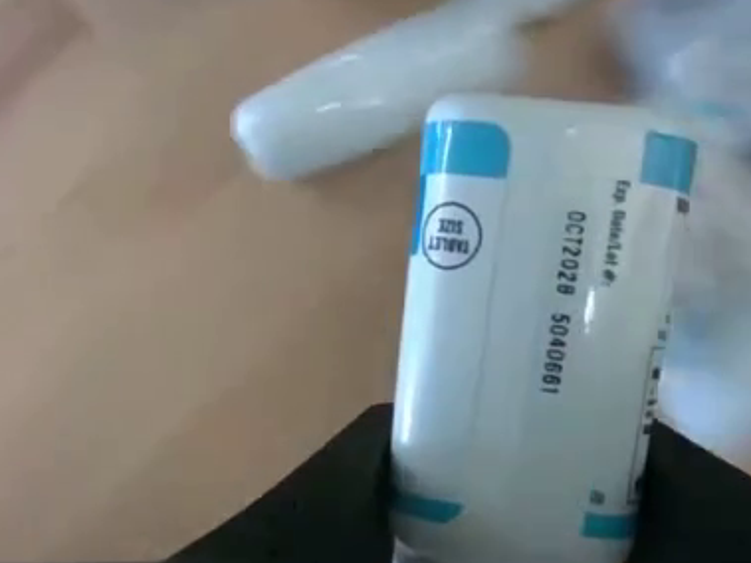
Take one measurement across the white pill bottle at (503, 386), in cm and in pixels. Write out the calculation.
Physical size ~ 3.4 cm
Edge pixels: (396, 374), (654, 404)
Size in the image = sqrt((654 - 396)**2 + (404 - 374)**2) = 260 px
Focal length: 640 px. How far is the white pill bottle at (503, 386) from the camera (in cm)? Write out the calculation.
Distance = focal length * physical size / size in the image = 640 * 3.4 / 260 = 8.4 cm
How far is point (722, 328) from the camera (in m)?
0.158
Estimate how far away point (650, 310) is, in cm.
8.1
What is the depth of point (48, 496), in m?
0.212
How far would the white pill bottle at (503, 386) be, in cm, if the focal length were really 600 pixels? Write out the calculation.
Distance = focal length * physical size / size in the image = 600 * 3.4 / 260 = 7.8 cm
